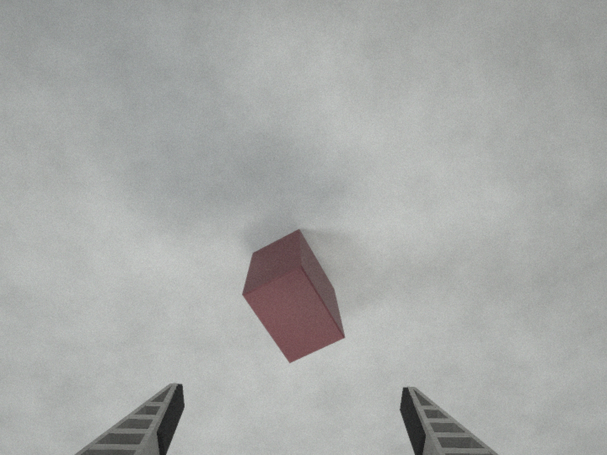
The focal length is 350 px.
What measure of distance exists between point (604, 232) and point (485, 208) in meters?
0.114

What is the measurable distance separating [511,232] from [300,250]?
0.193m

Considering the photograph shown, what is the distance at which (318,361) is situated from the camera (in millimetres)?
352

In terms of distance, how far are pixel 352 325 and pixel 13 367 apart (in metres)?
0.332

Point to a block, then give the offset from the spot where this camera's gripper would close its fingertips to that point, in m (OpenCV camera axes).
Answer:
(293, 297), offset (-0.002, -0.027, 0.085)

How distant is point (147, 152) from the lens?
10.94 inches

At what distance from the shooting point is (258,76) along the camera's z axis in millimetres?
262

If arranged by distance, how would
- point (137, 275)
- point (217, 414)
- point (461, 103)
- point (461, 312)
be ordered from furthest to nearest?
point (217, 414) → point (461, 312) → point (137, 275) → point (461, 103)

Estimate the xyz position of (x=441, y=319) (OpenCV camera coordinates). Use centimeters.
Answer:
(13.3, 8.9, 34.0)

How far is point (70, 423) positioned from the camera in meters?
0.370

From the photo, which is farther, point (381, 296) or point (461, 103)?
point (381, 296)

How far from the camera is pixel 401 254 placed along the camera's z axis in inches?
12.40

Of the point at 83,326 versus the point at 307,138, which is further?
the point at 83,326

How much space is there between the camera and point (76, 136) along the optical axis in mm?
272

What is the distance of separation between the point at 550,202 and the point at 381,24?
8.10 inches

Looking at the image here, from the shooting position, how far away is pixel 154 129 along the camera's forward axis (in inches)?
10.72

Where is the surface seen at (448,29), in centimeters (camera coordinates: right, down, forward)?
(10.5, -14.3, 25.5)

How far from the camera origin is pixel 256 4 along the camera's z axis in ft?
0.808
